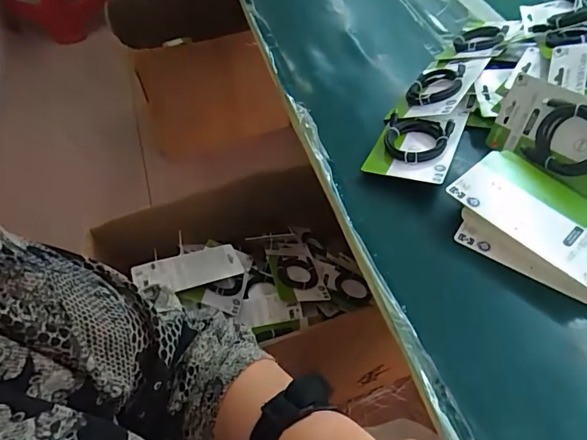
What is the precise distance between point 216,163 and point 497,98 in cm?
126.9

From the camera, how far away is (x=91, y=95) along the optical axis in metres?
1.662

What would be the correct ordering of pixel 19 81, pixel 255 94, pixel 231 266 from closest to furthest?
pixel 231 266 → pixel 255 94 → pixel 19 81

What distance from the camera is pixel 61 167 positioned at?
5.994ft

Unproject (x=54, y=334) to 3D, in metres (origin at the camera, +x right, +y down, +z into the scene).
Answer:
(-0.115, 0.056, 0.235)

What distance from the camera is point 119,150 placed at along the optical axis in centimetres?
175.6

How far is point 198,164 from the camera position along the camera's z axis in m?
1.735

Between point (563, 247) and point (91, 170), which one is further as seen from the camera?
point (91, 170)

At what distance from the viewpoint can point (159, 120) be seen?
1646mm

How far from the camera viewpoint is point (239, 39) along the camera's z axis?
1.276m

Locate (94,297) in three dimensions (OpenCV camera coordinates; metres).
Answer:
(-0.119, 0.047, 0.290)

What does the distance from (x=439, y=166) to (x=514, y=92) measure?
15.1 centimetres

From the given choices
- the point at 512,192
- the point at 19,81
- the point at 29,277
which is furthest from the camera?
the point at 19,81

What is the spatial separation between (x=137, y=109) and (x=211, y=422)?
1.492 meters

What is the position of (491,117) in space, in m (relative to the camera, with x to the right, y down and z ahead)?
(0.273, -0.141, 0.586)

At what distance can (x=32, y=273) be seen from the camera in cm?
22.9

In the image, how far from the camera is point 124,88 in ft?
5.222

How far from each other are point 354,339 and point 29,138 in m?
1.600

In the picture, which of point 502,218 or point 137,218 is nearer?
point 502,218

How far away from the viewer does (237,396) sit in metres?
0.309

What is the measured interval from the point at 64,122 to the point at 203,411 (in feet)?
5.588

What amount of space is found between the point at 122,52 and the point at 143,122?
0.862ft

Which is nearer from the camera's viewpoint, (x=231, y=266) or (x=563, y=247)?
(x=563, y=247)
